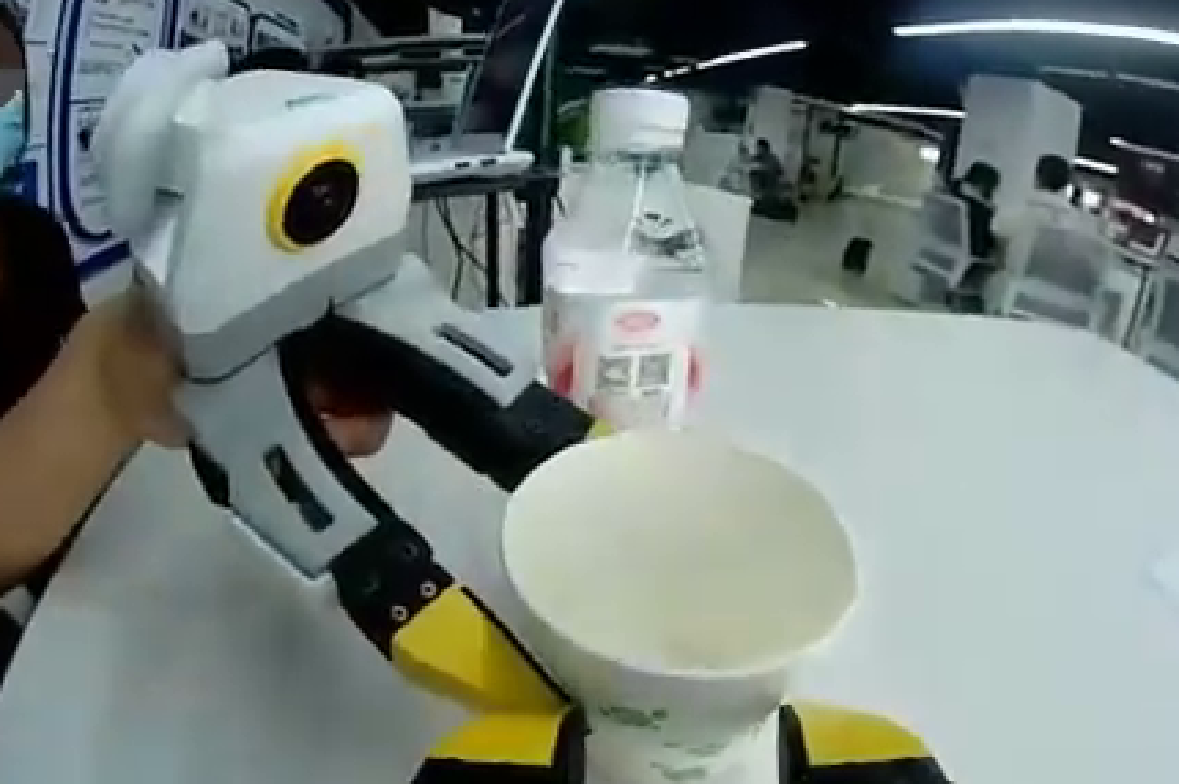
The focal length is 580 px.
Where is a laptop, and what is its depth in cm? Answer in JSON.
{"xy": [481, 152], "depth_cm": 49.9}
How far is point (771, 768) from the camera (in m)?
0.161
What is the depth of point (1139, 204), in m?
2.315
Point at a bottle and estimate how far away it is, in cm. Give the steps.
Location: (626, 261)
Endpoints: (544, 259), (706, 259)
Apparent span = 706 − 544 = 162 px
Physical span ≈ 5.4 cm
Distance from the camera = focal length × physical span ÷ apparent span = 580 × 5.4 ÷ 162 = 19.3 cm
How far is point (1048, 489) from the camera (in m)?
0.322
